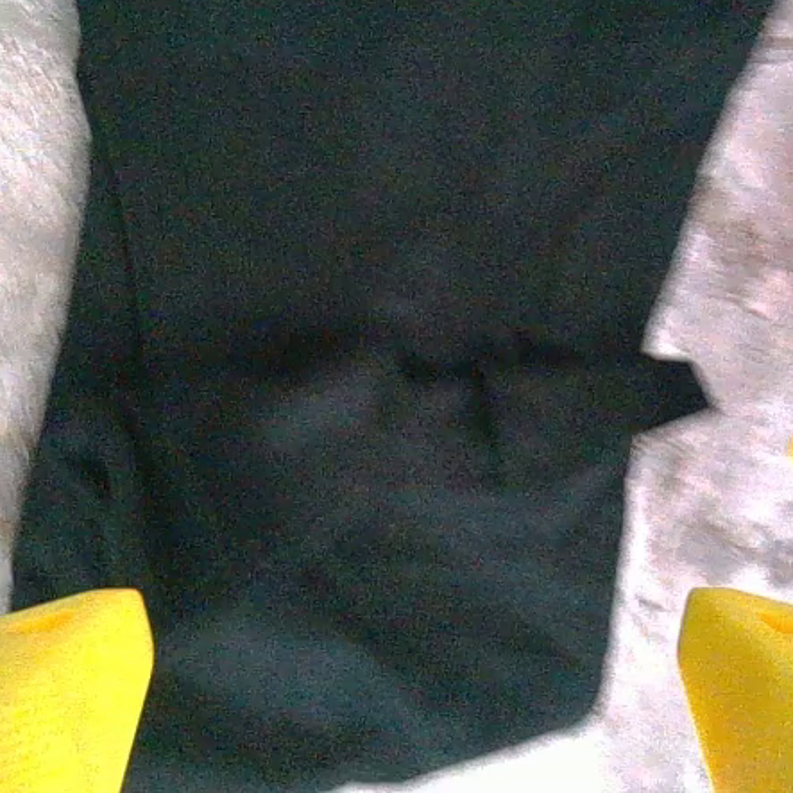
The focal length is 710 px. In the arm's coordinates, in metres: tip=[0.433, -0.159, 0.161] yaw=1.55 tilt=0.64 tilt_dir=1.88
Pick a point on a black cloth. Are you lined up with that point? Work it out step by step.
Black cloth: at (355, 389)
Going straight down, the gripper lands at: (154, 405)
Gap right in the picture ≈ 0.057 m
Gap up in the picture ≈ -0.004 m
Picture right, in the arm's axes = (cos(yaw), sin(yaw)) = (cos(1.55), sin(1.55)) = (0.021, 1.000)
Picture up, in the arm's axes = (-sin(yaw), cos(yaw)) = (-1.000, 0.021)
Move = gap right × picture right + gap up × picture up = 0.057 × (0.021, 1.000) + (-0.004) × (-1.000, 0.021) = (0.005, 0.057) m
Target = tip + move = (0.433, -0.159) + (0.005, 0.057) = (0.438, -0.102) m
Length of the move = √(0.005² + 0.057²) = 0.057 m
Lined up (within 0.02 m)? 0.057 ≥ 0.02, so no
